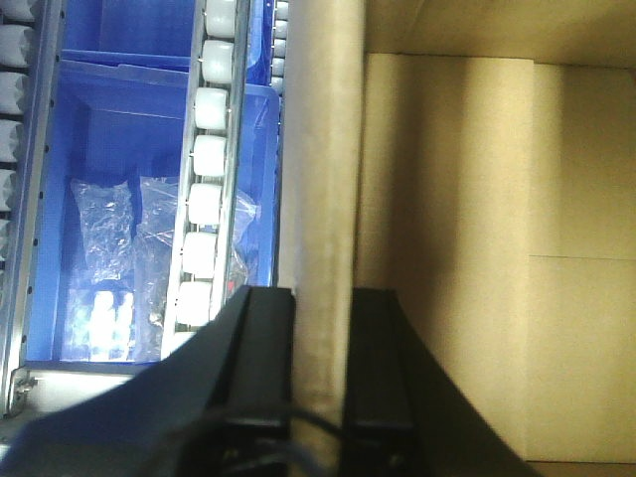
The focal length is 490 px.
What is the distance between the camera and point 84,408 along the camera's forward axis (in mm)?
70

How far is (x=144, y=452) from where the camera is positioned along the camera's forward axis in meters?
0.061

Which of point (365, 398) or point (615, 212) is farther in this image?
point (615, 212)

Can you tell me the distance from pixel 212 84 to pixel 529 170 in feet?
0.771

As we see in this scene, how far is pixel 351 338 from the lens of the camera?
0.096 m

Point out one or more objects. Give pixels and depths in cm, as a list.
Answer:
- roller track (204, 199): 37.1 cm

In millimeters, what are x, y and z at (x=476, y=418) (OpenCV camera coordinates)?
(26, 31, 77)

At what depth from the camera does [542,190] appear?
32.0cm

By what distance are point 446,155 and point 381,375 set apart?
0.252 m

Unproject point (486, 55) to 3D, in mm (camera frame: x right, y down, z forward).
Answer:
(115, -103, 318)

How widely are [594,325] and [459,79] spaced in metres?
0.178

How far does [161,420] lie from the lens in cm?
6.8

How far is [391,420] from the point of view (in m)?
0.076

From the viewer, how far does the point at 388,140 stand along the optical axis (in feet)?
1.033

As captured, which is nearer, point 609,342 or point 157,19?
point 609,342

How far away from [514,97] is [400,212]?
0.349 ft

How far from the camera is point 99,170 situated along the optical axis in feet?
2.780

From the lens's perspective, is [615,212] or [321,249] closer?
[321,249]
